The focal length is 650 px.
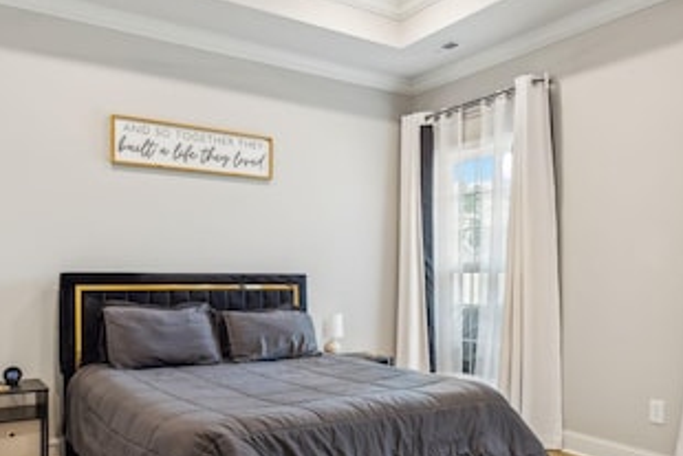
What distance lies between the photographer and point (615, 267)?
12.5 ft

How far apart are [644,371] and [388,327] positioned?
7.20 feet

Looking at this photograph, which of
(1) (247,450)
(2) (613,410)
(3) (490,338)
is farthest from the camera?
(3) (490,338)

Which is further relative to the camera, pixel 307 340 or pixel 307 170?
pixel 307 170

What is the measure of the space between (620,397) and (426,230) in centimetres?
195

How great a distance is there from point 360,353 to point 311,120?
1.83 metres

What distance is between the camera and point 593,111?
4004 mm

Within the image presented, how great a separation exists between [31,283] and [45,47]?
4.62 ft

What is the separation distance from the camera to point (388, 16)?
4.71 meters

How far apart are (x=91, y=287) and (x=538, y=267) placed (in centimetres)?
280

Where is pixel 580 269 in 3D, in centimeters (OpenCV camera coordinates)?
(153, 27, 403)

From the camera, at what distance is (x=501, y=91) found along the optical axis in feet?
15.3

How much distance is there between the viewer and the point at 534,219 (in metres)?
4.18

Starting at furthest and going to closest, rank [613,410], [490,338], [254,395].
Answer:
[490,338] → [613,410] → [254,395]

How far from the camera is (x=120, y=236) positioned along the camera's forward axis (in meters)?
4.19

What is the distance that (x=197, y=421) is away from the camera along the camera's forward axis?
2.25m

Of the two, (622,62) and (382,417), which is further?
(622,62)

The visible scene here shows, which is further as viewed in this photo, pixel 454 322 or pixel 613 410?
pixel 454 322

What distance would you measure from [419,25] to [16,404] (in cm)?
344

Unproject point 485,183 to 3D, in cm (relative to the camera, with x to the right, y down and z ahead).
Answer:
(106, -31, 470)

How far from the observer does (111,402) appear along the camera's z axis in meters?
2.91

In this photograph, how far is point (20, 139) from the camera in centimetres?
392

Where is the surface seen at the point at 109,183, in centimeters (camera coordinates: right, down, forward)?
(-145, -27, 417)
